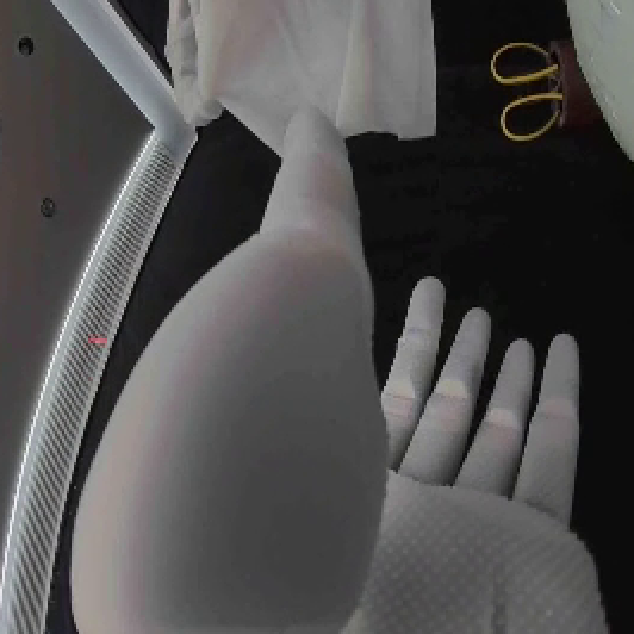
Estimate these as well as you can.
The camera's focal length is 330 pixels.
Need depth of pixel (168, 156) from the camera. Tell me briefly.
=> 1.45 metres or so.
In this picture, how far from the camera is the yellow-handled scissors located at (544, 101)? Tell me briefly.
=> Its depth is about 0.32 metres.
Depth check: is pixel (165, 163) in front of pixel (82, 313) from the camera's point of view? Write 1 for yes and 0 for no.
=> 0
